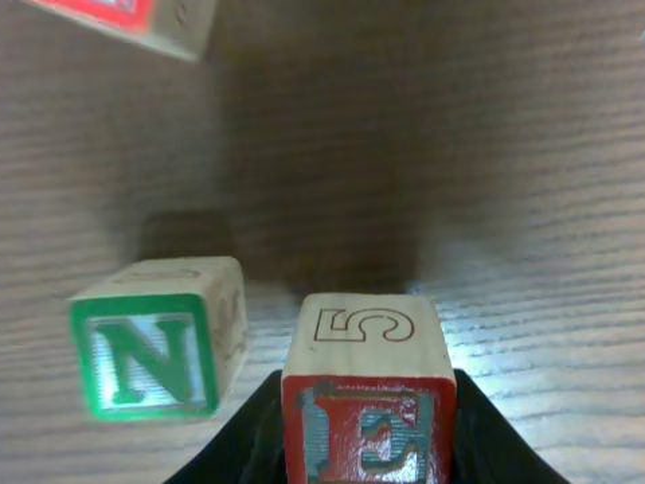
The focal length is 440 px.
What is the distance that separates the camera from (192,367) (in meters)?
0.095

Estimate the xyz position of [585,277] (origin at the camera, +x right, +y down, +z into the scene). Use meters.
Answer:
(0.073, 0.010, 0.116)

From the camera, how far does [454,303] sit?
12.0cm

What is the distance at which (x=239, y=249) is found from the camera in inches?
4.79

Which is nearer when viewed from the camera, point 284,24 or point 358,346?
point 358,346

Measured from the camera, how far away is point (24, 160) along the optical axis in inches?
4.76

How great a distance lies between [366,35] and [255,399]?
0.286 ft

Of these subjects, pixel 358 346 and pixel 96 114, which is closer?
pixel 358 346

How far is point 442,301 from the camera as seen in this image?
0.395ft

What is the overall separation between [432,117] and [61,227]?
4.09 inches

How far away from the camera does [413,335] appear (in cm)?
8.2

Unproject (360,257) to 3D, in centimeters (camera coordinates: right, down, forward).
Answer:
(1.1, 0.4, 11.9)

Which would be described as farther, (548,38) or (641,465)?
(641,465)

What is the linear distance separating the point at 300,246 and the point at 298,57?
4.9 cm

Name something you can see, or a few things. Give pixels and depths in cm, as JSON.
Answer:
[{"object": "red-faced cube", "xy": [126, 20], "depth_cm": 8.2}]

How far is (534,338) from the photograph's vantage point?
0.121 meters

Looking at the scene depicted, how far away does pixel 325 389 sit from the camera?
7.2 cm

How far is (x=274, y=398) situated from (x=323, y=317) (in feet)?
0.059
